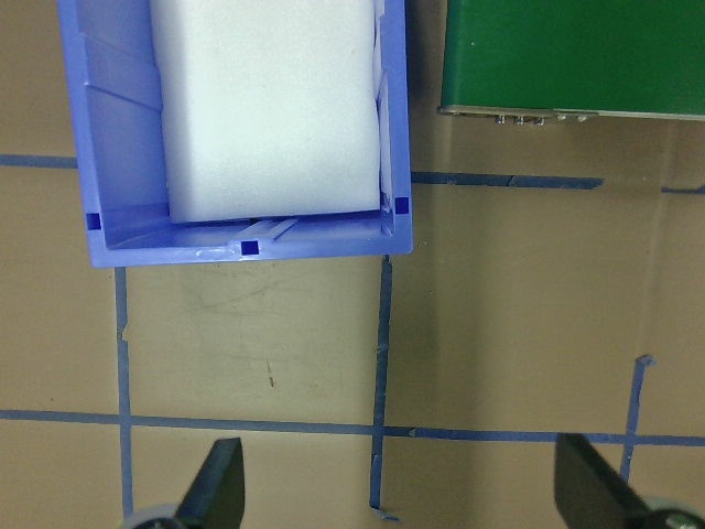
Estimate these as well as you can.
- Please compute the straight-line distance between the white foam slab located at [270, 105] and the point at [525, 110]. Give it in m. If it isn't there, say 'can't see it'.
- around 0.19 m
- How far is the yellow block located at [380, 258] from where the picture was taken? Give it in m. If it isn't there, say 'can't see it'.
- can't see it
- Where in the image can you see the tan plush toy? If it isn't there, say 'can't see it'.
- can't see it
